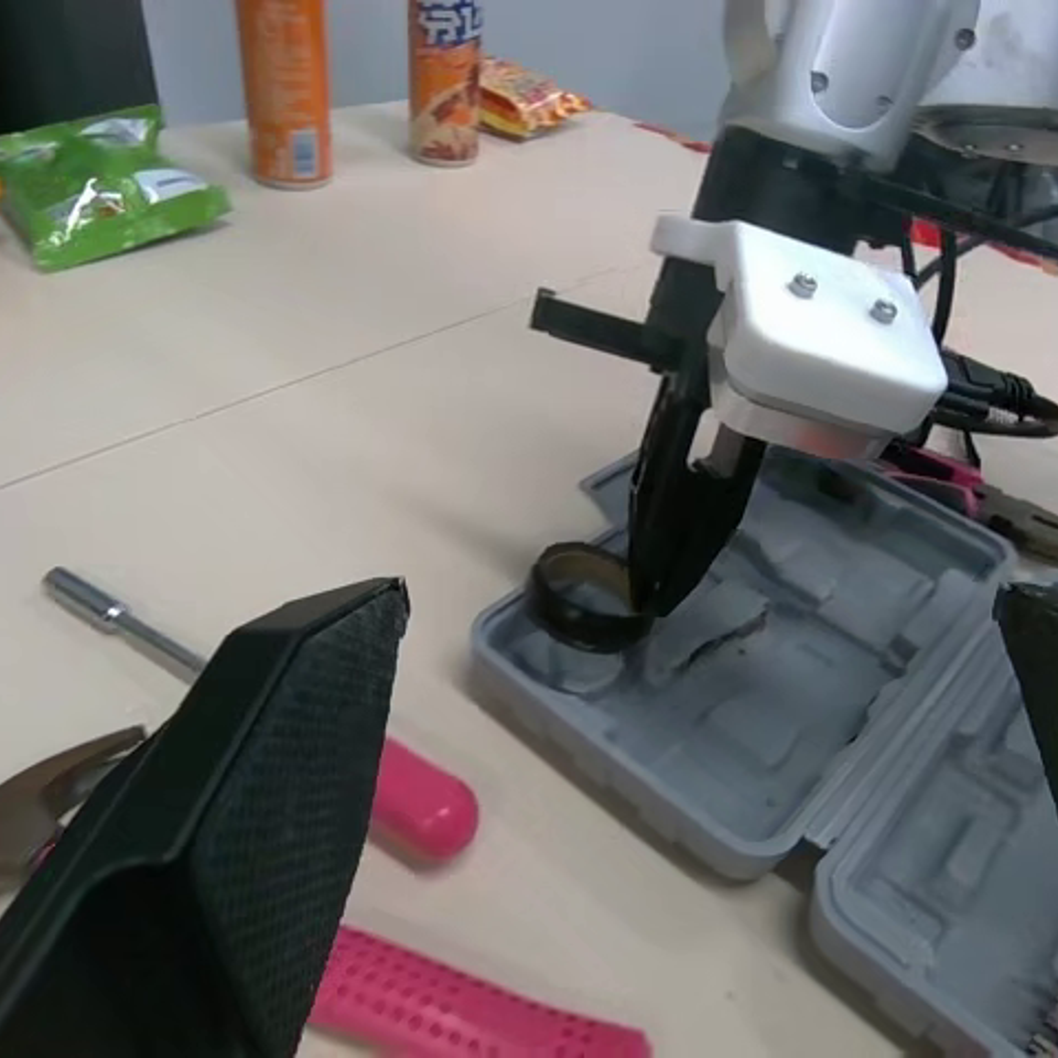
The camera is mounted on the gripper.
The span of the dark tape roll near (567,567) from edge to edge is 1.3 inches.
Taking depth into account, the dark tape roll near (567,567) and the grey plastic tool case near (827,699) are 3.8 inches apart.
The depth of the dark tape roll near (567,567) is 10.9 inches.
